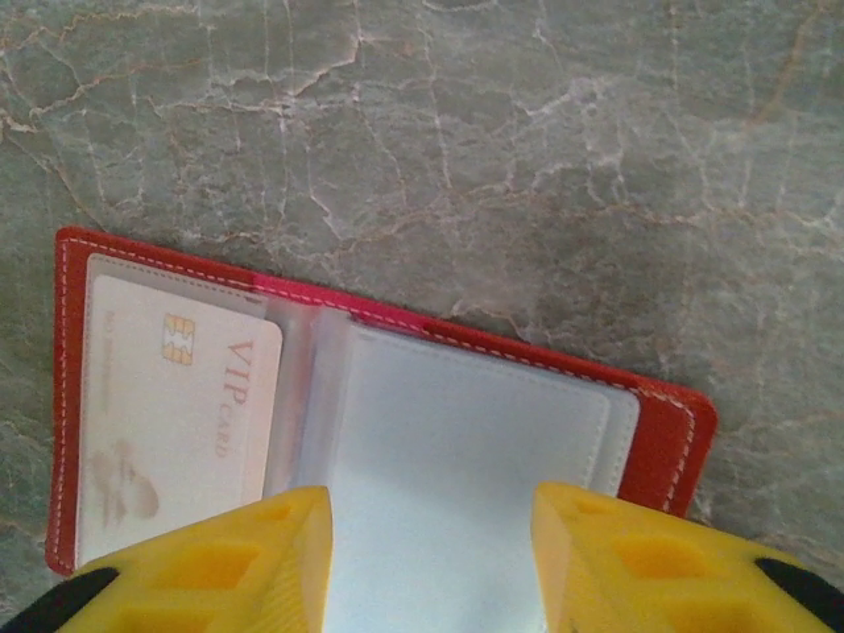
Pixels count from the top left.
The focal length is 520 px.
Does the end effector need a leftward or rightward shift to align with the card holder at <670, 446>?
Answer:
Right
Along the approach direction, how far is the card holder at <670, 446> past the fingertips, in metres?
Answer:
0.011 m
